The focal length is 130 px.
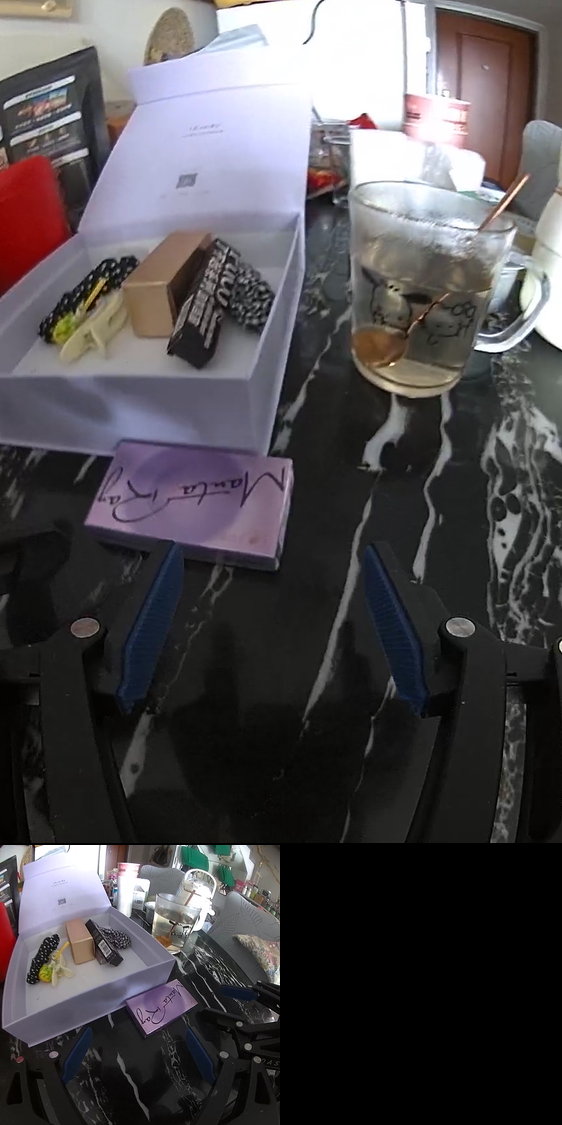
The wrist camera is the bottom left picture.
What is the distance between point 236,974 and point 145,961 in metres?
0.23

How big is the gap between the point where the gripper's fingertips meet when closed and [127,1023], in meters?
0.04

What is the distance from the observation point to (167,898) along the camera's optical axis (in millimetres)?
219

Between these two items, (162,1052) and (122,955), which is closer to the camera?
(162,1052)

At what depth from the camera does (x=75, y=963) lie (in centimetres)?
20.7

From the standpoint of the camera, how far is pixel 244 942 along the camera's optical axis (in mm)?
330

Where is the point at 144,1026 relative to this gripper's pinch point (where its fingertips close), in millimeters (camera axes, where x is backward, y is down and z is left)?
(-16, 7, -8)

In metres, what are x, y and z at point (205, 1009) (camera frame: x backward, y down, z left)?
(-0.129, 0.026, -0.071)

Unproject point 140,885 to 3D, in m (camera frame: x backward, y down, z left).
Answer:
(-0.357, -0.336, -0.003)

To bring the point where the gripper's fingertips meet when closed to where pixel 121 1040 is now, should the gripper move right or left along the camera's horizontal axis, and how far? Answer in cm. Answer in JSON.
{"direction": "left", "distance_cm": 1.9}

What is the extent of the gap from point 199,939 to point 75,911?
1.074 feet

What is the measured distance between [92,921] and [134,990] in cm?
16.7

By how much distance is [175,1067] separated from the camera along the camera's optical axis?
0.13 m

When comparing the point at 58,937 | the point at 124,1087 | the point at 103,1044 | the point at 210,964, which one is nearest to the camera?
the point at 124,1087

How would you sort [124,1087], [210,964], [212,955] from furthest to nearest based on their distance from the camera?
1. [212,955]
2. [210,964]
3. [124,1087]

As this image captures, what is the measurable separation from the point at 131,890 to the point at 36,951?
287 mm

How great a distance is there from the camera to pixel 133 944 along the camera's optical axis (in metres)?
0.24

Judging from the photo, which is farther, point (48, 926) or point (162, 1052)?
point (48, 926)

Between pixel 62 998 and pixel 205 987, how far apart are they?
23.6 centimetres

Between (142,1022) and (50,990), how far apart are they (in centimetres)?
14.6

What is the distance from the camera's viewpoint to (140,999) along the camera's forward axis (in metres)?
0.17

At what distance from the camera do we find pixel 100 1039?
0.466 ft

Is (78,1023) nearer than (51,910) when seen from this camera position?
Yes

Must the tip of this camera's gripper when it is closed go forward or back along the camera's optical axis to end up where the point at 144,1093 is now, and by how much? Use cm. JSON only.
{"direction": "back", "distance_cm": 2.1}

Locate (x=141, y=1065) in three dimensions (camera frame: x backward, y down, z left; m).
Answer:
(-0.129, 0.090, -0.001)

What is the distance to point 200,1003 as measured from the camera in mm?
195

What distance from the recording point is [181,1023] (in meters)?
0.17
